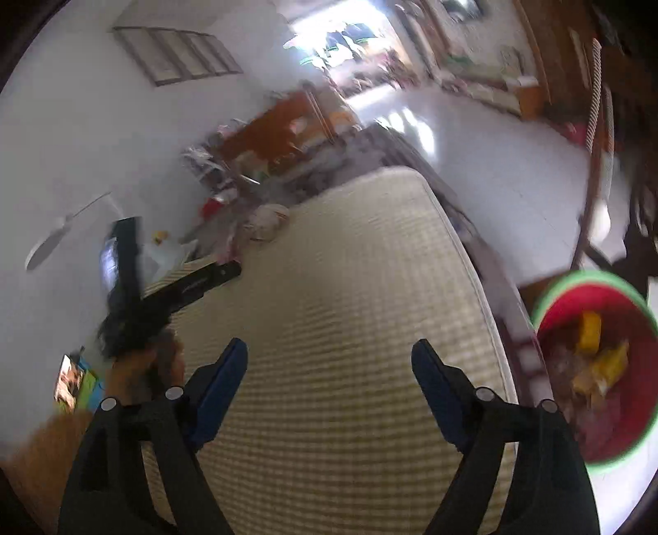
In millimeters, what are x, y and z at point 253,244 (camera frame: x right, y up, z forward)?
(-155, 66, 495)

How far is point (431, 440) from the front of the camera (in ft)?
0.491

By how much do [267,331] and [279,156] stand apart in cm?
66.9

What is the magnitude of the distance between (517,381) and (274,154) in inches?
34.07

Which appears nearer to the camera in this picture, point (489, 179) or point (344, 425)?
point (344, 425)

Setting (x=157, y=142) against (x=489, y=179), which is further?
(x=489, y=179)

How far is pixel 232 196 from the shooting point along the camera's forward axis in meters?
1.176

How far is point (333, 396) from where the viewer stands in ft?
0.711

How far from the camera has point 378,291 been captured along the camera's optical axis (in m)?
0.267

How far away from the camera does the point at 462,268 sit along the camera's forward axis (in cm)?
22.8

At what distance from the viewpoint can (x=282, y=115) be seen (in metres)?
0.672

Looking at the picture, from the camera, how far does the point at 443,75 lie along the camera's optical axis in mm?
2440

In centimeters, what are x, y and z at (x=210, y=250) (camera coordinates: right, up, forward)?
(-32.2, 7.1, 62.8)

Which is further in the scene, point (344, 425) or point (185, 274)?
point (185, 274)

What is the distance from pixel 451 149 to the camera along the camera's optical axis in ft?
5.706

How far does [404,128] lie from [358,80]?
277.9 cm

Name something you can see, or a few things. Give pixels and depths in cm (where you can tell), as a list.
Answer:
- red bucket (551,313)
- striped mattress (349,308): 27.3 cm

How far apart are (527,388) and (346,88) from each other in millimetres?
5564
